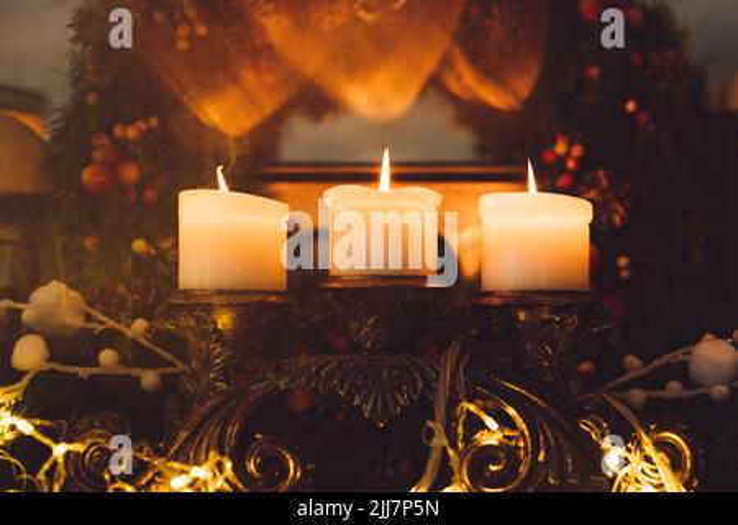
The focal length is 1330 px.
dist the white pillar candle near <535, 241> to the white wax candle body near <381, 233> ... 0.099 m
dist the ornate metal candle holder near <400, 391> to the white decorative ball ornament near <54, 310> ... 0.261 m
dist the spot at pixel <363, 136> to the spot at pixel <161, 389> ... 0.233 m
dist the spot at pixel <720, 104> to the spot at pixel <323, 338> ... 0.334 m
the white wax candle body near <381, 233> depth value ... 0.816 m
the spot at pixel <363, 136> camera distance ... 0.969 m
